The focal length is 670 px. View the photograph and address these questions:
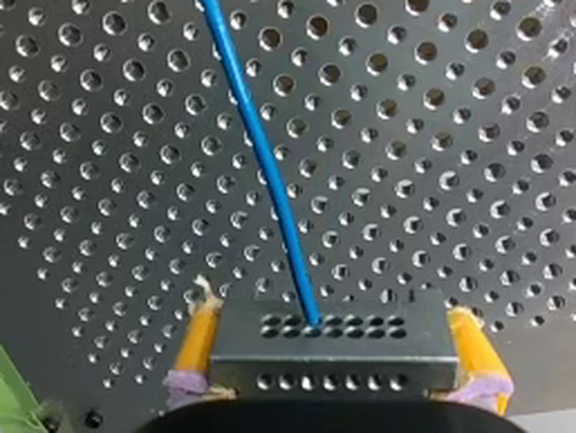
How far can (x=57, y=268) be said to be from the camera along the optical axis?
1.154 ft

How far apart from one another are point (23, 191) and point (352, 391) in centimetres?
25.9

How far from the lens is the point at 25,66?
0.964 ft

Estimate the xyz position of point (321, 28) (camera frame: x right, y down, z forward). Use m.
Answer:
(0.014, -0.076, 0.272)

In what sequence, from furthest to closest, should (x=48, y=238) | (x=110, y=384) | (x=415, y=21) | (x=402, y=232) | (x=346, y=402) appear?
1. (x=110, y=384)
2. (x=48, y=238)
3. (x=402, y=232)
4. (x=415, y=21)
5. (x=346, y=402)

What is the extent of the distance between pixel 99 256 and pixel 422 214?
162 mm

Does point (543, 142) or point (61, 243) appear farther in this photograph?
point (61, 243)

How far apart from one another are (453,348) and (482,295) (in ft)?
0.758

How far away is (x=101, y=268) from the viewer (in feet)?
1.143

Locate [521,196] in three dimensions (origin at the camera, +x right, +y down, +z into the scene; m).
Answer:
(0.105, -0.009, 0.300)

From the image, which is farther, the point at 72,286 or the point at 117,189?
the point at 72,286

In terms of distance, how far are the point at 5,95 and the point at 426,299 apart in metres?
0.243

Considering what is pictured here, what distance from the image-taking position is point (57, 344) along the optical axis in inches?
15.03

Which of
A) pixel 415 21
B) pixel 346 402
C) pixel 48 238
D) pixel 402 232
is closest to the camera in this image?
pixel 346 402

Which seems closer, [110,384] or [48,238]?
[48,238]

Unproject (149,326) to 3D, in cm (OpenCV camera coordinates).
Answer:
(-7.5, 5.9, 36.7)

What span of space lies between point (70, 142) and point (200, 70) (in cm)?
7.2

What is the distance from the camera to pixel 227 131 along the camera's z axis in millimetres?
299

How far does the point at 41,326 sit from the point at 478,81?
261 mm

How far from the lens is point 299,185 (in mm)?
310

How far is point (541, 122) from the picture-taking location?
0.927ft

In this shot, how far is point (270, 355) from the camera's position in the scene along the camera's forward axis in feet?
0.365

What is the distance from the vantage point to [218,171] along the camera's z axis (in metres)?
0.311
